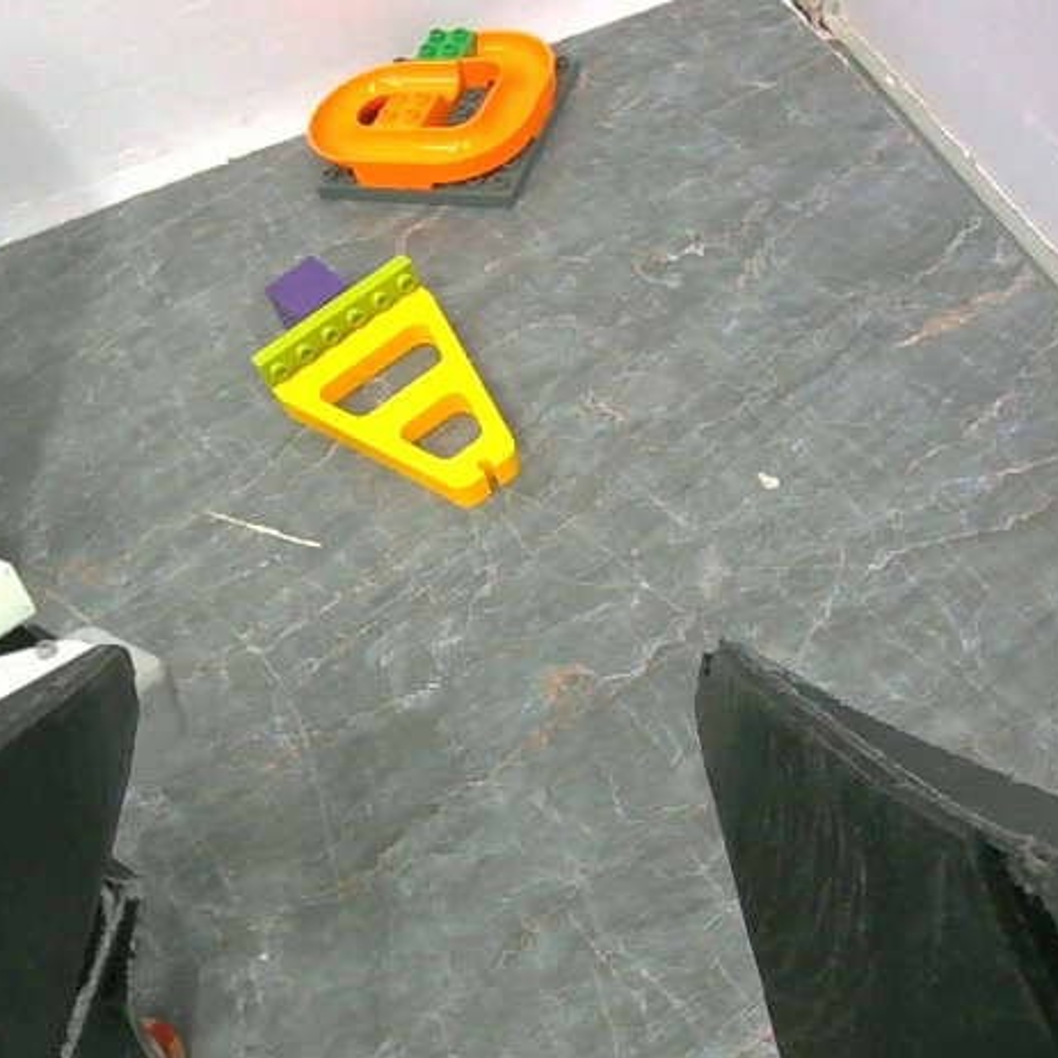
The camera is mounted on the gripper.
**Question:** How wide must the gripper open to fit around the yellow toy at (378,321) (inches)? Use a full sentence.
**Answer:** Width-wise, the yellow toy at (378,321) comes in at 2.9 inches.

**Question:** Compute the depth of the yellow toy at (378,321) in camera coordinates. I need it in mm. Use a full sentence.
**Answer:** From where the picture was taken, the yellow toy at (378,321) is about 506 millimeters away.

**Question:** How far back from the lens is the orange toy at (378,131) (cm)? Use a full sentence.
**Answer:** The range from the camera to the orange toy at (378,131) is 57.8 centimeters.

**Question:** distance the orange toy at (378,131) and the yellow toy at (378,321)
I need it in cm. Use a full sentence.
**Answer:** The straight-line distance between the orange toy at (378,131) and the yellow toy at (378,321) is 14.7 centimeters.

